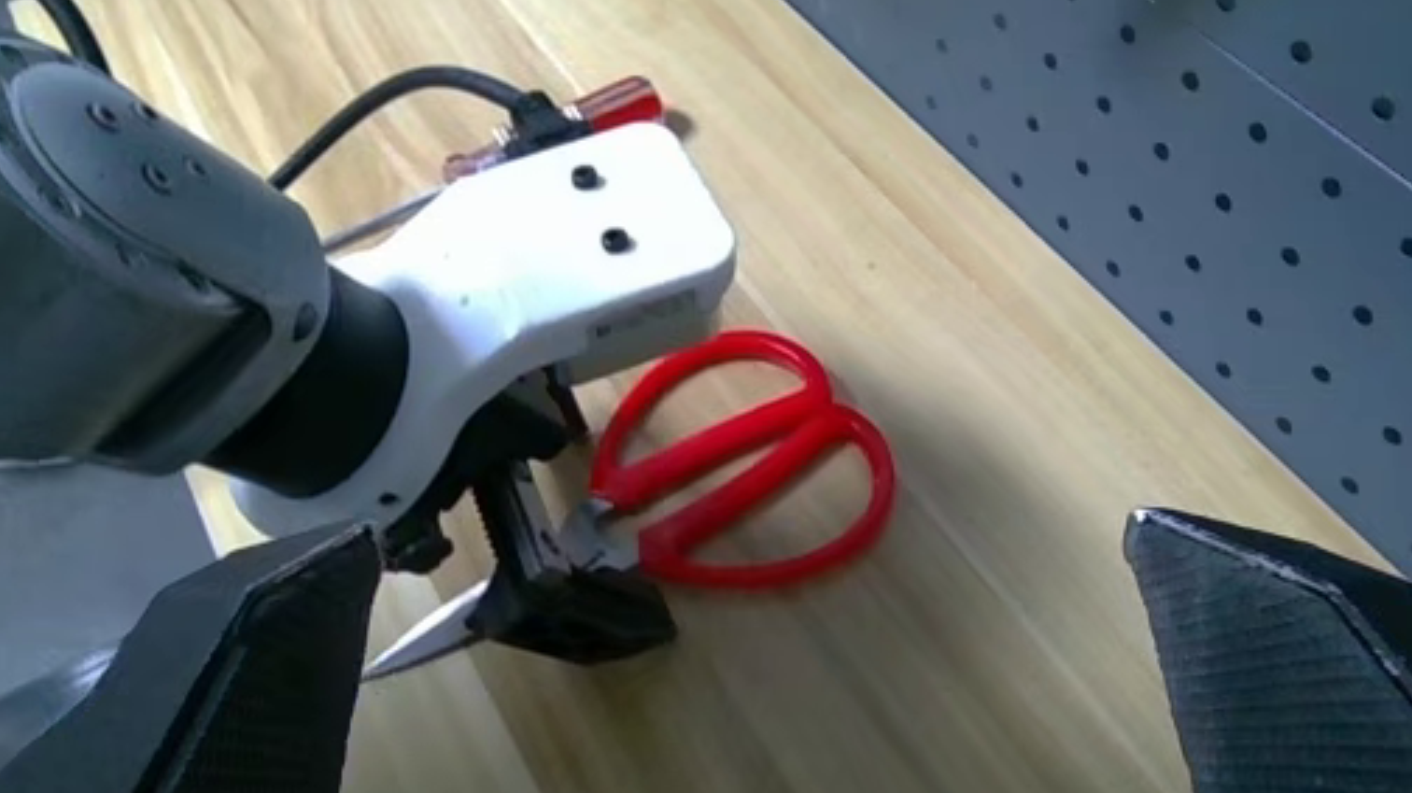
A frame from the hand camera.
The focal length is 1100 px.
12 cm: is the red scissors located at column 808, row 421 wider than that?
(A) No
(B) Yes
A
